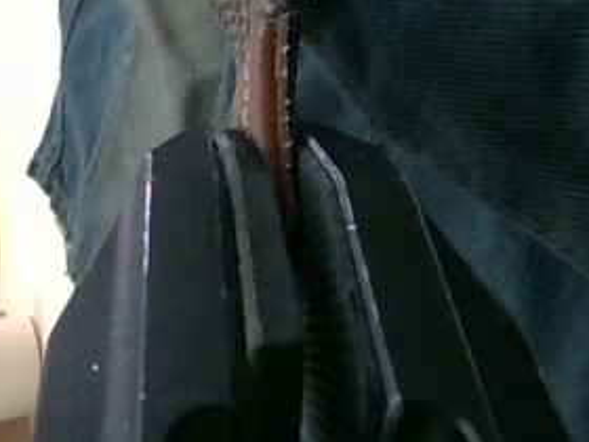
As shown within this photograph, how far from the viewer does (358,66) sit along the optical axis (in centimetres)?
11.7

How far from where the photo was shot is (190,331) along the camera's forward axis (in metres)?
0.063

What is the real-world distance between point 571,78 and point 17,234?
558mm

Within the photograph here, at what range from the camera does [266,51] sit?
8.9cm

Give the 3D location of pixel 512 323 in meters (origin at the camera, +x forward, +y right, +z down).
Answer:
(0.069, 0.017, 0.008)

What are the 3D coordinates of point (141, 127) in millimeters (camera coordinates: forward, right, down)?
(323, -61, -37)

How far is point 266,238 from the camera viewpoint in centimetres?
7.1

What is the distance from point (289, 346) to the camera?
0.065 metres

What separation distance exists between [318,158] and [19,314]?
1.786 feet

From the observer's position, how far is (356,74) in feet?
0.388

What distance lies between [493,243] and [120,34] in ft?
0.888

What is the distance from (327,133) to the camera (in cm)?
8.3

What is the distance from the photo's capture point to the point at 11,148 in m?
0.612

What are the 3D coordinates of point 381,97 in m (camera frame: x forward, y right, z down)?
(0.116, 0.012, -0.017)

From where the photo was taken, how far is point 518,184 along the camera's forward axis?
0.350 ft
